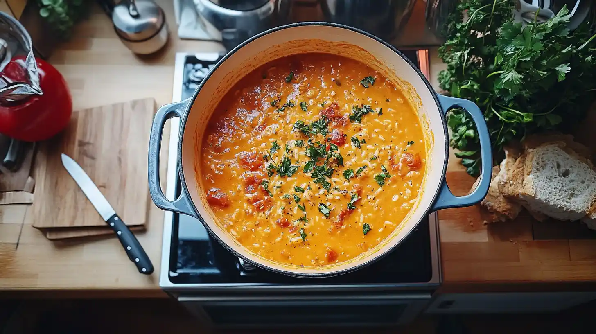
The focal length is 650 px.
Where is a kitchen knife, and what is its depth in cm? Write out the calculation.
Location: (109, 216)
Opposite edges: (63, 154), (151, 272)
Apparent size = sqrt((151 - 63)^2 + (272 - 154)^2) = 147 px
True size: about 22.5 cm
Distance = focal length * true size / apparent size = 650 * 22.5 / 147 = 99.5 cm
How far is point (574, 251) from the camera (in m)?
0.99
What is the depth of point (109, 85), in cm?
108.9
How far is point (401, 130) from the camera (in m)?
0.97
